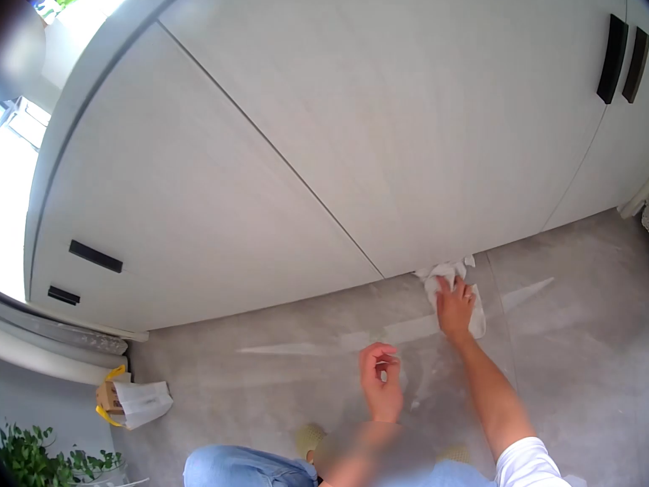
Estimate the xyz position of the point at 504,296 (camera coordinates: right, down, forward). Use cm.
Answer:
(43.7, 12.6, 51.2)

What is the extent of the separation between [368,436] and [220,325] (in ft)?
2.188

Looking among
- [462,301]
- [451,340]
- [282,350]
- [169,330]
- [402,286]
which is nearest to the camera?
[451,340]

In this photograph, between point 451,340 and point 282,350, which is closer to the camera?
point 451,340

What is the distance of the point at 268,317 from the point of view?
0.754 meters

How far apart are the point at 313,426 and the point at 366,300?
0.382m

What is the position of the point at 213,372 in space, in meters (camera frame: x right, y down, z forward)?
(-0.408, 0.455, 0.790)

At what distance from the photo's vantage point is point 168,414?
2.696 ft

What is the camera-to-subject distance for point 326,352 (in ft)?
2.134

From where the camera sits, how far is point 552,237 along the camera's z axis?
47.6 centimetres

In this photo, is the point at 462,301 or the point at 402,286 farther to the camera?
the point at 402,286

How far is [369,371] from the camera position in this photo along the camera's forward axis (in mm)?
356

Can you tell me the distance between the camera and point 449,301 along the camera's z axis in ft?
1.768

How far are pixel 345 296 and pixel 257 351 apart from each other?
33.0cm

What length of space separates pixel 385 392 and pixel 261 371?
0.508 m

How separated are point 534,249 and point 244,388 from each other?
0.942 meters

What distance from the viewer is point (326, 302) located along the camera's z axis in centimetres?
70.5

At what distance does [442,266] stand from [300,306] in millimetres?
403

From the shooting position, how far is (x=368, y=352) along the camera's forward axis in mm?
377

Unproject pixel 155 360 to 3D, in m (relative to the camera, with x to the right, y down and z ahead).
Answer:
(-0.826, 0.539, 0.959)

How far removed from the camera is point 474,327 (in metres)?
0.501

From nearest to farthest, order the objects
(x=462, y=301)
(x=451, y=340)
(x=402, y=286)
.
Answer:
(x=451, y=340) → (x=462, y=301) → (x=402, y=286)
